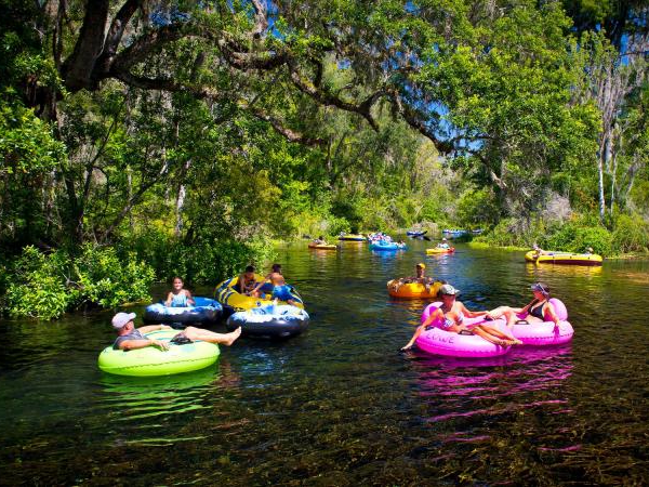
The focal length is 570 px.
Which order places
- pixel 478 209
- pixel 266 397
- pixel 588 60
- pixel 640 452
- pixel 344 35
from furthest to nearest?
pixel 478 209 > pixel 588 60 > pixel 344 35 > pixel 266 397 > pixel 640 452

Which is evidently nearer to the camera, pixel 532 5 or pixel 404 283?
pixel 404 283

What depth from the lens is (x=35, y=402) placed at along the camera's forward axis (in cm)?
762

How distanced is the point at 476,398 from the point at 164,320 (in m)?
6.89

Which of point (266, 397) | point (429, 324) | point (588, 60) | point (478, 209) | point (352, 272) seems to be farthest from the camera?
point (478, 209)

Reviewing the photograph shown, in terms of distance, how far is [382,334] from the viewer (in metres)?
11.5

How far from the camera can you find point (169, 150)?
14.0 m

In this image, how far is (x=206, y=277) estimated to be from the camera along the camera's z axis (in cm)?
1853

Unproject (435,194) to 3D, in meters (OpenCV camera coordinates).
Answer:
(14.50, -6.43, 73.39)

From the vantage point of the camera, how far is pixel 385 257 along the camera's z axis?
31901 millimetres

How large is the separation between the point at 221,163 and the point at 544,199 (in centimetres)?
1259

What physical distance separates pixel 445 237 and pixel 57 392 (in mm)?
48873

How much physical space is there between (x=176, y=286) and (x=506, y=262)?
66.0 ft

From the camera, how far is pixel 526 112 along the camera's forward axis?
15821 mm

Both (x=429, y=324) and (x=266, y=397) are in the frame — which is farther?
(x=429, y=324)

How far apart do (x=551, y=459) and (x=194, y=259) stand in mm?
14215

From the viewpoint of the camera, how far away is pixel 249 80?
1541 centimetres

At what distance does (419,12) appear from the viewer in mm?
15843

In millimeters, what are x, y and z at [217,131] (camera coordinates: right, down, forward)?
(-2858, -3015, 15421)

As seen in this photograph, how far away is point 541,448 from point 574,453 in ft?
1.12

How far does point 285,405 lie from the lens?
7420 millimetres

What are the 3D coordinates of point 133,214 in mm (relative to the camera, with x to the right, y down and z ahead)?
(-5956, -897, 18042)
